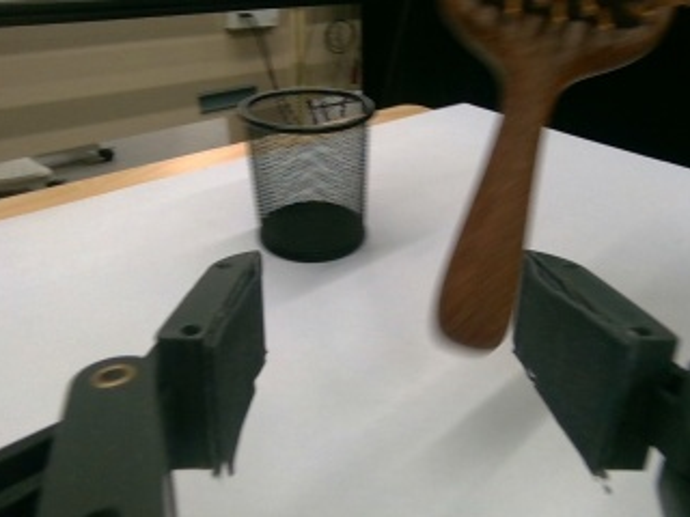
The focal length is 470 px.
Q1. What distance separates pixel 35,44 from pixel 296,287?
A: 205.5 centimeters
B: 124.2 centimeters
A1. B: 124.2 centimeters

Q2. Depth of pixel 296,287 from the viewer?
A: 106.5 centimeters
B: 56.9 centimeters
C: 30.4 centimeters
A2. C: 30.4 centimeters

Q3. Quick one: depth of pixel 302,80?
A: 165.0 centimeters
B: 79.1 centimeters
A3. A: 165.0 centimeters

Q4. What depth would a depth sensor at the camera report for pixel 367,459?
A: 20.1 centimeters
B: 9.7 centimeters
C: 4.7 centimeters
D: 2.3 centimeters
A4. A: 20.1 centimeters

